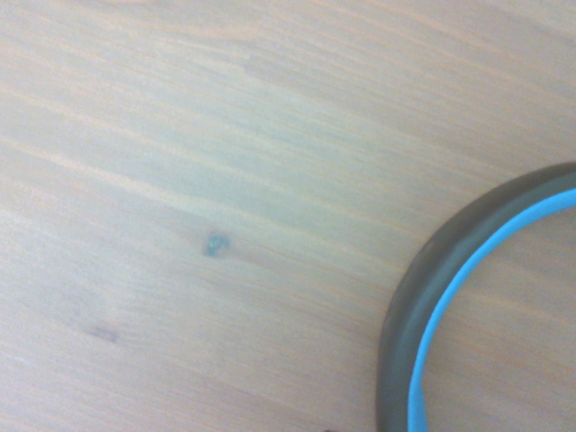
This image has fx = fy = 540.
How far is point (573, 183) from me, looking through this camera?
~0.147 m.

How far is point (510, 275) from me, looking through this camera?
~0.166 m.

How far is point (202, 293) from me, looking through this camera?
~0.166 m.

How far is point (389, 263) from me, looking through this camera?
~0.166 m.

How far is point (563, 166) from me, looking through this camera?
~0.151 m.

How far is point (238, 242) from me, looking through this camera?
~0.166 m.

